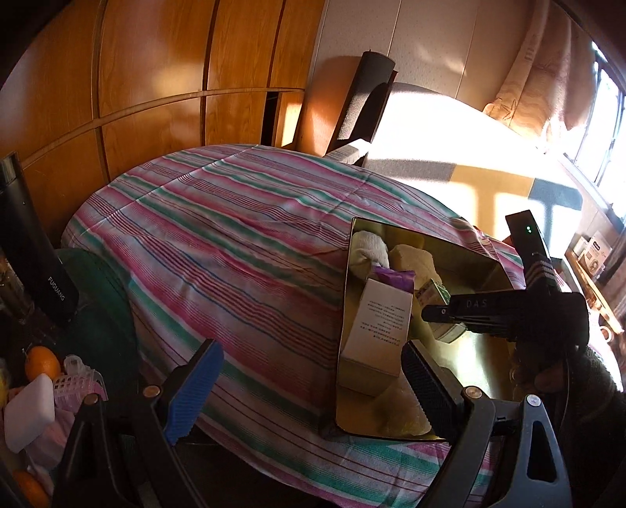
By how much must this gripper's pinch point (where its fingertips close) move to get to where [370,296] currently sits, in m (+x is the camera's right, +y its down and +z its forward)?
(0.056, -0.014, 0.089)

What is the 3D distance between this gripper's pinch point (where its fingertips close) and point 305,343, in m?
0.109

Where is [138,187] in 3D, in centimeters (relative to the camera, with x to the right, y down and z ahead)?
(-37.2, -18.6, 39.5)

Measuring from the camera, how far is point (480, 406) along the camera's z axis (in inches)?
2.22

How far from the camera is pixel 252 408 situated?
179 millimetres

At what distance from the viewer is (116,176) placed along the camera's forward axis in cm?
45.1

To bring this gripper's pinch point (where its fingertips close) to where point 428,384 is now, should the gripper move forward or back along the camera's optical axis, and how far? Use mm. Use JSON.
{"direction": "back", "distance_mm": 50}

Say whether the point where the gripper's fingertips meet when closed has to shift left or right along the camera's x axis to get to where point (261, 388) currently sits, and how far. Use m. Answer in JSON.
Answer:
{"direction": "left", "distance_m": 0.044}

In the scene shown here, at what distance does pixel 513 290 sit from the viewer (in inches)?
4.96

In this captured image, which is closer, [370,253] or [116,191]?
[370,253]

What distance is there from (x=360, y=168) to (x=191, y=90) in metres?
0.590

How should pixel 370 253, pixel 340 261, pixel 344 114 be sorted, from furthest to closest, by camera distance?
1. pixel 344 114
2. pixel 340 261
3. pixel 370 253

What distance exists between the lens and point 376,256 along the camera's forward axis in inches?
11.13

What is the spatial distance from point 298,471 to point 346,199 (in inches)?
17.60

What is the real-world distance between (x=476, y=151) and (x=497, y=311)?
0.978 m

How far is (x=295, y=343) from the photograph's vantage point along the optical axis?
23.1 cm

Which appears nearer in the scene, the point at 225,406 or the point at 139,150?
the point at 225,406

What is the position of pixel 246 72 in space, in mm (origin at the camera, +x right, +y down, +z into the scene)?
(-250, -783, 664)

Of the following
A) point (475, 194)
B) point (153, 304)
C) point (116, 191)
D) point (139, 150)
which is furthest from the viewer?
point (475, 194)

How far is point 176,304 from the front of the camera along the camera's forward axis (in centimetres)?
23.3

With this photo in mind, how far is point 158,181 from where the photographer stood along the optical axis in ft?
1.384

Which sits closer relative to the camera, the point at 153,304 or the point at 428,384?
the point at 428,384

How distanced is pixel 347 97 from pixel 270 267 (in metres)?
1.082

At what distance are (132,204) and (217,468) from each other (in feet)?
1.456

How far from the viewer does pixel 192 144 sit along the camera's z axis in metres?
0.668

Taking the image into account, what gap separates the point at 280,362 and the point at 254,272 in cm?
12.1

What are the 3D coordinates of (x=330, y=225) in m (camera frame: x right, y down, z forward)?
(0.031, -0.079, 0.385)
